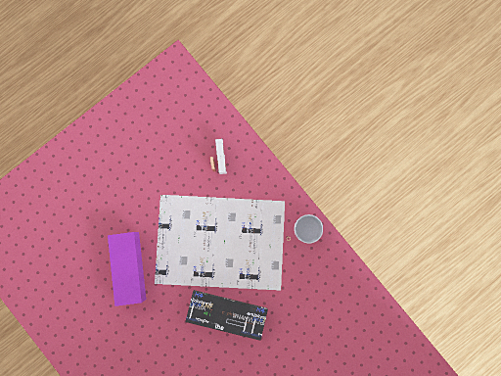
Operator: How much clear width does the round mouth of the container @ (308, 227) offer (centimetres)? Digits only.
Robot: 6
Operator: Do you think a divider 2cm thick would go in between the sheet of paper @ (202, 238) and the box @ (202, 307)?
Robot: No
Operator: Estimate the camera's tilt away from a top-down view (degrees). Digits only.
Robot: 5
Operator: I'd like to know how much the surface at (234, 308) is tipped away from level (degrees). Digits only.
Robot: 0
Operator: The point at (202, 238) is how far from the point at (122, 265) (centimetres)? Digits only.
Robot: 19
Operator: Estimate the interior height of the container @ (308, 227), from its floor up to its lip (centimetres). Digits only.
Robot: 3
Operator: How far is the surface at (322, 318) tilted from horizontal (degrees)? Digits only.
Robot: 0
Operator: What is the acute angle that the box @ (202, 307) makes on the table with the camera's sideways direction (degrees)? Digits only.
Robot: 14
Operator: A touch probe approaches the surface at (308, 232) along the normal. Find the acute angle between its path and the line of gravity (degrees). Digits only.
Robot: 0
